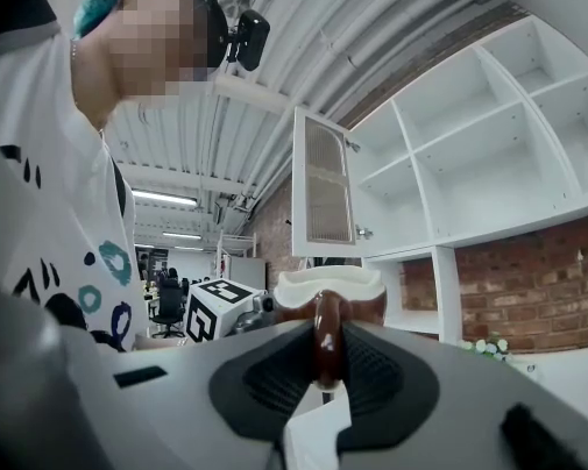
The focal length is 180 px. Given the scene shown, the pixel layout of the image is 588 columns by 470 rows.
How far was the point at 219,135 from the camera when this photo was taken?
2090 millimetres

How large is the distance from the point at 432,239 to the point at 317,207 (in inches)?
15.22

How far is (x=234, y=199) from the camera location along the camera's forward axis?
143.19 inches

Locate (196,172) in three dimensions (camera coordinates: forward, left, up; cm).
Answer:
(286.3, 173.1, 106.0)

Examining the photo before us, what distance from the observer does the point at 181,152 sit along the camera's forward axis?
2.35 meters

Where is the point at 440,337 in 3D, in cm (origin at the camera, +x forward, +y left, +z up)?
(34.2, -39.5, -29.8)

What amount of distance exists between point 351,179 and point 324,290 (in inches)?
27.12

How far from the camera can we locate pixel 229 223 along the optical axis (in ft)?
13.87

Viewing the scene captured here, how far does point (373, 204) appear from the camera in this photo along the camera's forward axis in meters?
0.74

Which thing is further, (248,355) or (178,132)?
(178,132)

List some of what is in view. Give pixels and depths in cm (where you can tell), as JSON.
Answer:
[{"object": "marker cube", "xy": [218, 310], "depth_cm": 16.0}, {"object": "white shelf", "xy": [500, 158]}, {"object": "cup", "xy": [331, 284], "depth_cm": 12.1}, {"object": "brick wall", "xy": [546, 275]}]

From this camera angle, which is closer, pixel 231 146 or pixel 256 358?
pixel 256 358

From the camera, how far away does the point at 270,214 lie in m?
2.75

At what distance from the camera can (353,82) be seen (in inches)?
39.52

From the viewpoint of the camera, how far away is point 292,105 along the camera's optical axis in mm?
1258

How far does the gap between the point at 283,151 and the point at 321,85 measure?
823 millimetres

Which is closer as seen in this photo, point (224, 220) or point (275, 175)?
point (275, 175)

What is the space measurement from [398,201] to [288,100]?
1.50 m
